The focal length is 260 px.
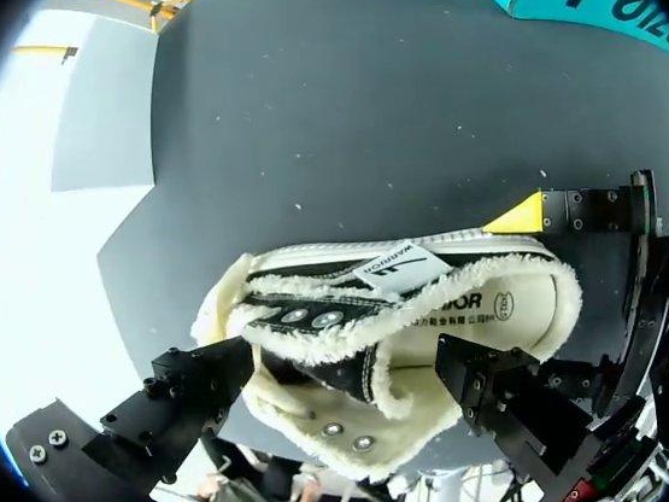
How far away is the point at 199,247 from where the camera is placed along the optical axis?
0.743 feet

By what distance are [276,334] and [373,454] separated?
0.234 ft

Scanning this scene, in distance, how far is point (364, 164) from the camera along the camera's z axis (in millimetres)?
159

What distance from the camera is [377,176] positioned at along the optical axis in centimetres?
15.7

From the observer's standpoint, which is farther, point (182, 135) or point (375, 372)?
point (182, 135)

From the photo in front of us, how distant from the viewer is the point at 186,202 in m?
0.224

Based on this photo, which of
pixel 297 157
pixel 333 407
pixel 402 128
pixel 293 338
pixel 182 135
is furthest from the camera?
pixel 182 135

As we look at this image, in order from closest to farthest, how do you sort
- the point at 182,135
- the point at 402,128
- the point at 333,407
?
the point at 333,407 < the point at 402,128 < the point at 182,135

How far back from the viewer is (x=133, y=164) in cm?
21.4

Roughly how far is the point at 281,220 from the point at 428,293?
0.131 metres

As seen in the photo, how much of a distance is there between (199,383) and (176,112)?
283mm

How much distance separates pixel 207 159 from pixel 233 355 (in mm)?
189

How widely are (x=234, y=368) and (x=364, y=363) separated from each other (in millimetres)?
53

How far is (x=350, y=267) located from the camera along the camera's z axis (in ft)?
0.451

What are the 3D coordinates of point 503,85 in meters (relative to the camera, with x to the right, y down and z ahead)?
(0.110, -0.110, 0.114)

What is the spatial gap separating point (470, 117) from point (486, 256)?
0.091 meters

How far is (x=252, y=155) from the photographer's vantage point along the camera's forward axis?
0.616 feet

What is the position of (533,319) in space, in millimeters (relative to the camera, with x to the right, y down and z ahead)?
(109, 38, 106)

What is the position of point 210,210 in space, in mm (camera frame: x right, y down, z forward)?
(-114, -37, 213)

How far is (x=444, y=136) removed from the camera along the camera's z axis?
0.450 ft

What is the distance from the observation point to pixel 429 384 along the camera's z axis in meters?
0.119

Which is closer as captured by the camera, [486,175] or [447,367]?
[447,367]

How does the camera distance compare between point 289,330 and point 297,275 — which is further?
point 297,275
